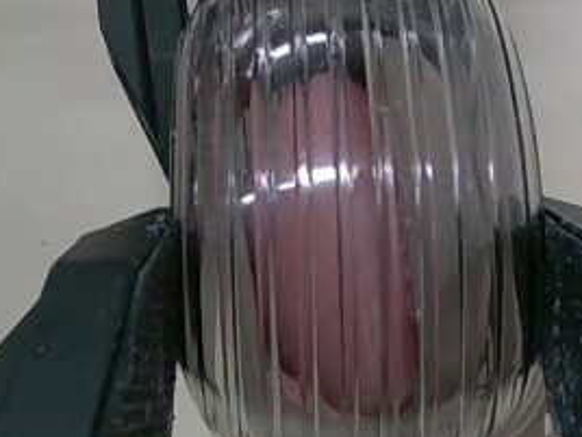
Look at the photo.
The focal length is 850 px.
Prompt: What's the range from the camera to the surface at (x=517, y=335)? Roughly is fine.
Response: 10 cm

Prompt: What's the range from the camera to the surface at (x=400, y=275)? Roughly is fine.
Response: 9 cm

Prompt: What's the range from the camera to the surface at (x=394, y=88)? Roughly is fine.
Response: 9 cm

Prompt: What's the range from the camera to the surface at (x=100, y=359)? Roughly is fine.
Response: 7 cm

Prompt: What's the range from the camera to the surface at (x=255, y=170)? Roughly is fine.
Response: 9 cm

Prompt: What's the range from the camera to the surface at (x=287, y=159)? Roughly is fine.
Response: 9 cm

